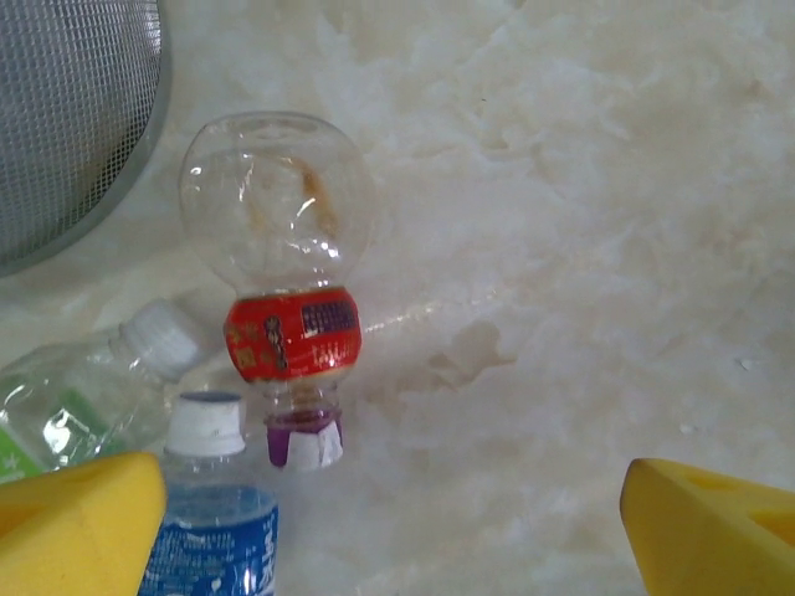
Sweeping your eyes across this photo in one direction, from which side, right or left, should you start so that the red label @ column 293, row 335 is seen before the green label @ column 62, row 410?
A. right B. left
A
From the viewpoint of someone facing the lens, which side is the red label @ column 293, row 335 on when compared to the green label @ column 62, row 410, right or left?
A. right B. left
B
